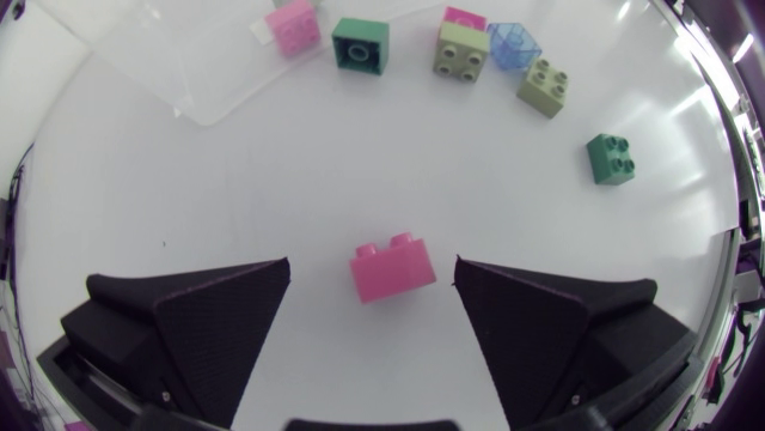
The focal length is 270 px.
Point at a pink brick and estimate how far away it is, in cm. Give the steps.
Location: (391, 268)
Edges: (352, 278), (428, 255)
Span in pixels = sqrt((428 - 352)^2 + (278 - 255)^2) = 79 px
Physical span ≈ 3.2 cm
Depth = focal length * physical span / span in pixels = 270 * 3.2 / 79 = 10.9 cm
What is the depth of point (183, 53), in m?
0.189
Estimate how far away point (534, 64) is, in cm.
14.6
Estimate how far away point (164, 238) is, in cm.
14.3
